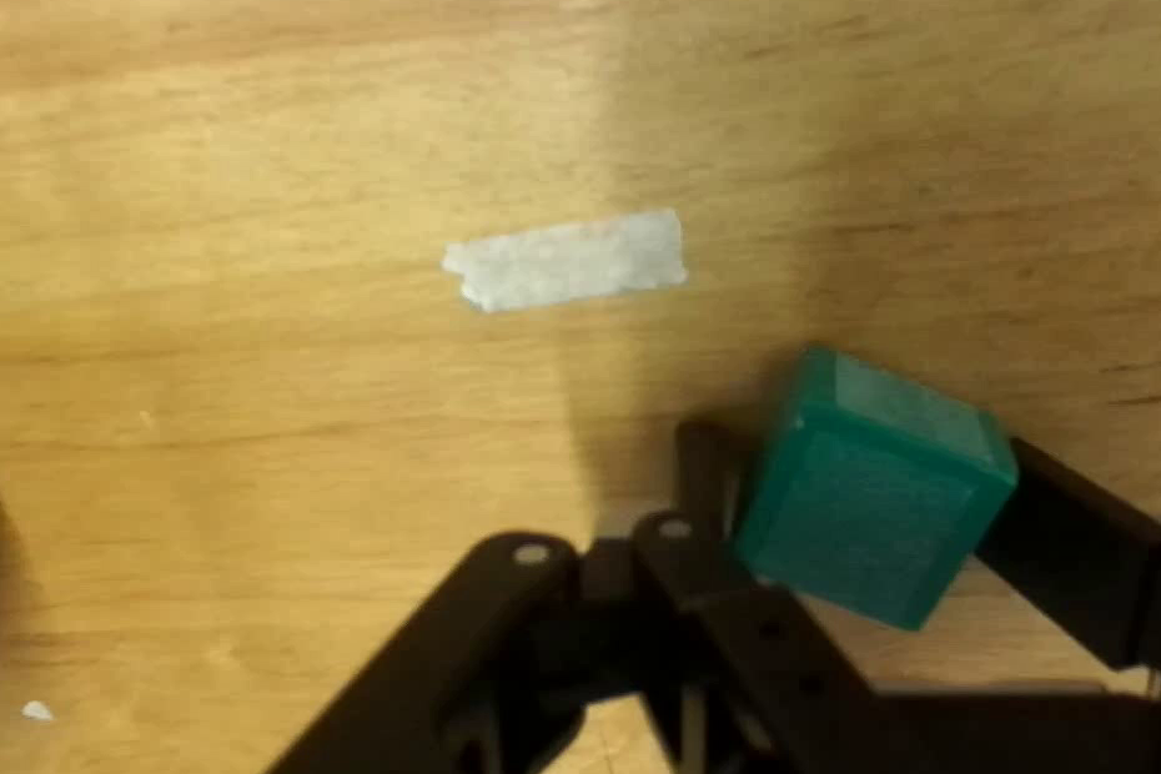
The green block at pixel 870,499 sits 0.134 meters from the camera.
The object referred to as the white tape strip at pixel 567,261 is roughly 0.040 meters long.
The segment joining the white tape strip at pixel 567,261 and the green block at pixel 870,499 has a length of 0.063 meters.
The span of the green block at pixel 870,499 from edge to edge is 0.034 meters.
